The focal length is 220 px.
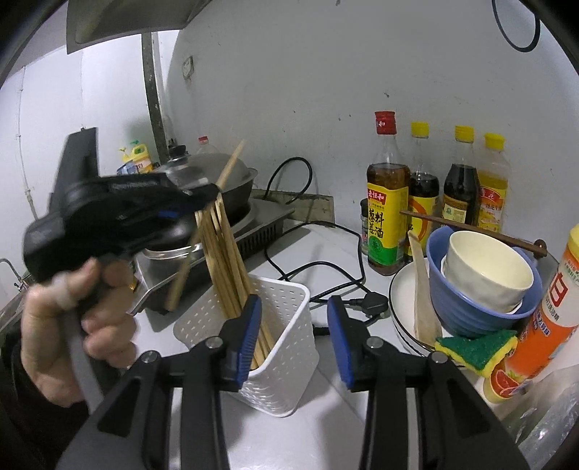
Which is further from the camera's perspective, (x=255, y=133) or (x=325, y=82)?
(x=255, y=133)

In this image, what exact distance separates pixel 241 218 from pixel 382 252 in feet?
0.900

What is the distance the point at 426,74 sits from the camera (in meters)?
0.244

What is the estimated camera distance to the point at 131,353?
0.344ft

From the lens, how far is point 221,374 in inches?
2.62

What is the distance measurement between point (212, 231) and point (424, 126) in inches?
13.11

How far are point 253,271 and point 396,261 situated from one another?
0.888 feet

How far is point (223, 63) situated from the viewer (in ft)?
1.700

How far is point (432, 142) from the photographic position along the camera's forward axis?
0.305 metres

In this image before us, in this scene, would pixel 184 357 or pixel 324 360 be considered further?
pixel 324 360

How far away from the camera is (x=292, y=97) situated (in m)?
0.448

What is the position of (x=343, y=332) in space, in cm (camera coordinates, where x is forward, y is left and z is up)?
(8.9, -2.2, -3.9)

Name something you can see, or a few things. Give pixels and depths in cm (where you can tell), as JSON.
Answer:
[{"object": "cream cup", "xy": [485, 271]}, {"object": "blue bowl", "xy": [467, 307], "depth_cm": 14.6}, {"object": "white desk", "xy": [326, 427], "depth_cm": 16.6}, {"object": "basket", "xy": [286, 365], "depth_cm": 15.9}, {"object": "plate", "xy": [398, 300], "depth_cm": 25.5}, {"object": "wooden spatula", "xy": [422, 289], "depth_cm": 23.7}]

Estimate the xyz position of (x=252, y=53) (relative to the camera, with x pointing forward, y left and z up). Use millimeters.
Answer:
(439, 112, 518)

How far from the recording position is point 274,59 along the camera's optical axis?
416mm

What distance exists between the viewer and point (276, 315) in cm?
23.4

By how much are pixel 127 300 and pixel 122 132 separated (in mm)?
1268

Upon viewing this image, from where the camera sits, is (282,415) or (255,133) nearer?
(282,415)
